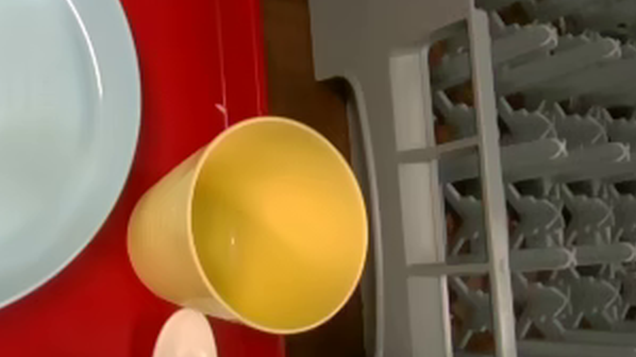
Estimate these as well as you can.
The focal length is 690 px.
Seen from the camera, the surface at (417, 258) lies at a depth of 31.5 centimetres.
The camera is separated from the surface at (526, 120) by 42.7 centimetres.
The surface at (537, 324) has a depth from the camera of 42.3 centimetres.
The depth of the surface at (537, 209) is 42.0 centimetres.
